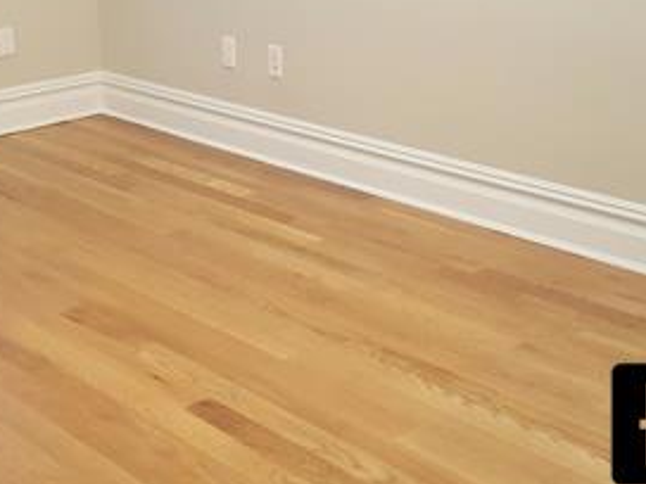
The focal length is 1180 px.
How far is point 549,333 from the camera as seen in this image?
2.79 m

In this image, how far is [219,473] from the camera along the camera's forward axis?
2200 mm

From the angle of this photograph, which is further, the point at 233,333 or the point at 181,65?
the point at 181,65

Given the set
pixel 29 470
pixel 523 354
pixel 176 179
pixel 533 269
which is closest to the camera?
pixel 29 470

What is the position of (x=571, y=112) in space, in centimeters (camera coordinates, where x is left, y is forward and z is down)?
(-65, 321, -34)

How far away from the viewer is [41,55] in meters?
4.52

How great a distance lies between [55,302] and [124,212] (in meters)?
0.71

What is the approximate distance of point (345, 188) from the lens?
3806mm

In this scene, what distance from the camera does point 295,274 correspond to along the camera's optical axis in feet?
10.2

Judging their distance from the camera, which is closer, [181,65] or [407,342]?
[407,342]

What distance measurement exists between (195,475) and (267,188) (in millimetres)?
1728

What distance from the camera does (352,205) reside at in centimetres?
365

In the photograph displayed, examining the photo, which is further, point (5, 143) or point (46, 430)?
point (5, 143)

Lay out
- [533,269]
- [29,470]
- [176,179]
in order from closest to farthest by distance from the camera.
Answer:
[29,470] → [533,269] → [176,179]

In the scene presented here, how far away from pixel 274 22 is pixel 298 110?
12.0 inches

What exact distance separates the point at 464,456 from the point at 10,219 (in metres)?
1.79

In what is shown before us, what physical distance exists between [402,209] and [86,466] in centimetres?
164

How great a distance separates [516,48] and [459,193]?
1.56 feet

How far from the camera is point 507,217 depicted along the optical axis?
11.2ft

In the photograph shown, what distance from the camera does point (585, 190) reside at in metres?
3.24

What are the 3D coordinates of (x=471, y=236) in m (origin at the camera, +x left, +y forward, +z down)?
(-0.41, 3.40, -0.02)

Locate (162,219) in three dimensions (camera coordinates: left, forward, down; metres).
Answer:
(0.48, 3.53, -0.07)

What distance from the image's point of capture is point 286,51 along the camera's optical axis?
3.93 metres
